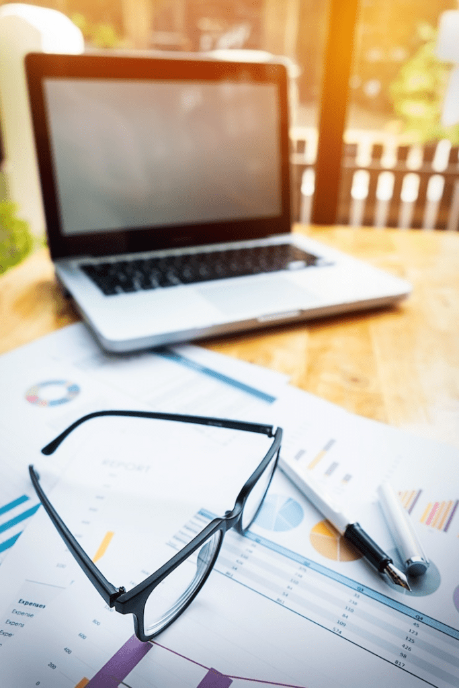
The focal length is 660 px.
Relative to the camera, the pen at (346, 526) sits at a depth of 0.342 m.
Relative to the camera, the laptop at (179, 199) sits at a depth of 0.651 m.
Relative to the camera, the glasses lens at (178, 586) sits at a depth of 0.314 m.
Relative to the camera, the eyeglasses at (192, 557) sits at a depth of 0.326 m.
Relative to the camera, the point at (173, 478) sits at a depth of 0.378 m.
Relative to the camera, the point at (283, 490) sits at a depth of 0.374 m.
